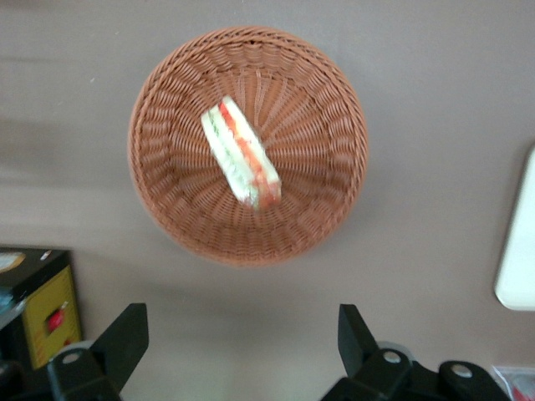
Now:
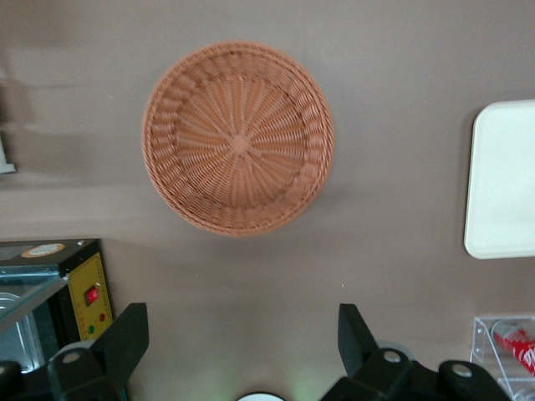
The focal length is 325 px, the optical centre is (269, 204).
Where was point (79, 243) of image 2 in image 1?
[43, 257]
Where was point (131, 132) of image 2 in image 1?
[116, 127]
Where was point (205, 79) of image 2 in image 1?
[213, 70]
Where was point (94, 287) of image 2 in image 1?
[58, 311]
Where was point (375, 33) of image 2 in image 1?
[429, 35]
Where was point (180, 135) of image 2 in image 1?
[177, 137]
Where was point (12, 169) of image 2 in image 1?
out of view
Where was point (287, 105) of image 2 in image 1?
[312, 113]
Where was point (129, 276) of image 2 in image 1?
[104, 294]
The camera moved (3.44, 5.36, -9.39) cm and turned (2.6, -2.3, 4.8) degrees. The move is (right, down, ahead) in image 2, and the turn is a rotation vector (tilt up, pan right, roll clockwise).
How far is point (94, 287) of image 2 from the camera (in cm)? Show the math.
Match in image 1: (58, 311)
Lens distortion: small
Corrected for the turn = (58, 311) rotated by (-2.6, 2.3, -4.8) degrees = (83, 341)
Disparity in y = 341 − 287 = 54 px
Pixels from centre = 341 − 204 = 137 px
Depth = (focal length × move down − pixels from centre × move ahead) ÷ disparity = (325 × 5.36 − 137 × (-9.39)) ÷ 54 = (1742 − (-1286.43)) ÷ 54 = 3028.43 ÷ 54 = 56.1 cm
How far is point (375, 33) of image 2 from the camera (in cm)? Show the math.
Match in image 1: (429, 35)
Lens distortion: small
Corrected for the turn = (429, 35) rotated by (-2.6, 2.3, -4.8) degrees = (427, 37)
Disparity in x = 427 − 375 = 52 px
Pixels from centre = 427 − 269 = 158 px
Depth = (focal length × move right − pixels from centre × move ahead) ÷ disparity = (325 × 3.44 − 158 × (-9.39)) ÷ 52 = (1118 − (-1483.62)) ÷ 52 = 2601.62 ÷ 52 = 50.0 cm
